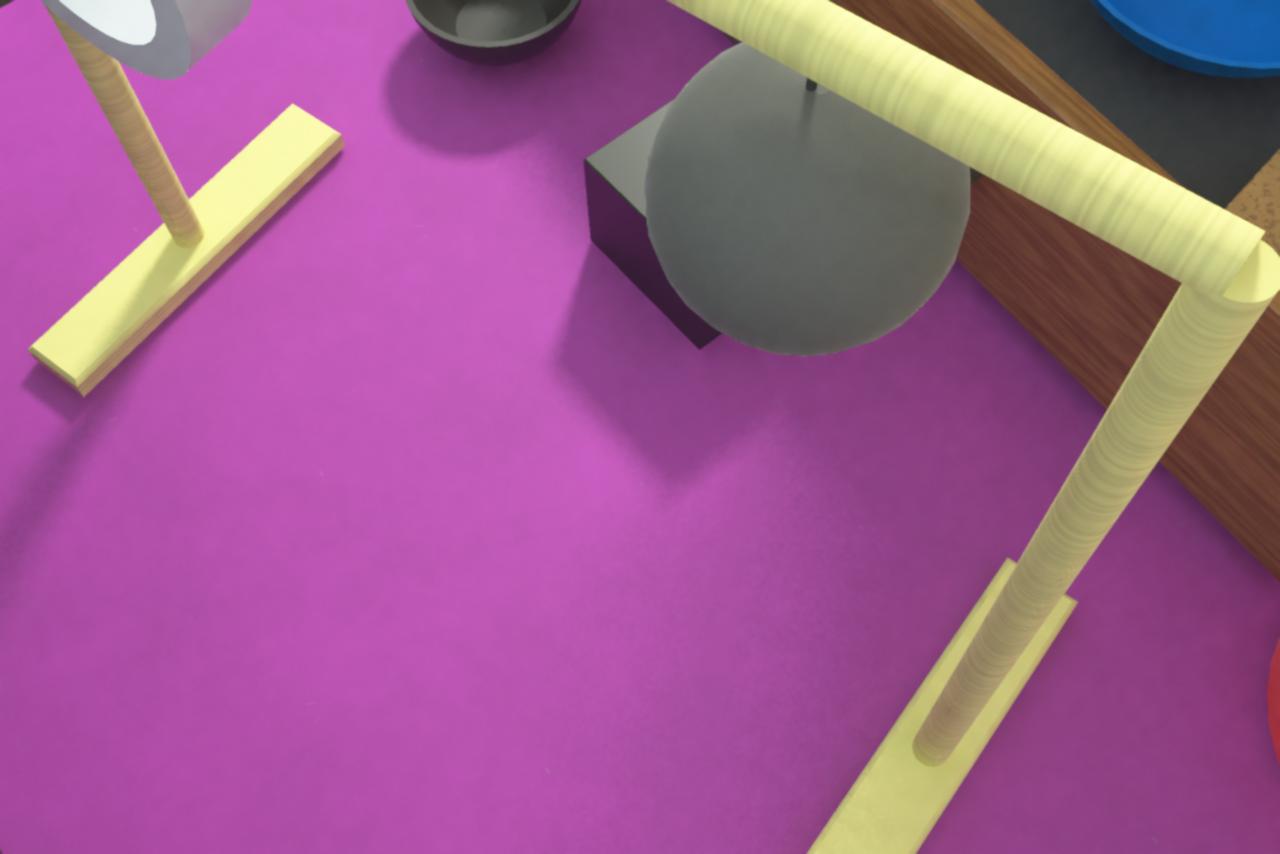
- Along the viewing direction, how far away is the ball located at (x=797, y=209) in millimetres?
- 261 millimetres
- Can you tell if the spot at pixel (x=700, y=3) is closer to the camera than the spot at pixel (x=923, y=604)?
- Yes
- Judge whether the spot at pixel (x=1051, y=624) lies more than 970 millimetres away from the camera.
- No
- Which one is less deep in the scene, the spot at pixel (x=1224, y=410) or the spot at pixel (x=979, y=283)?
- The spot at pixel (x=1224, y=410)
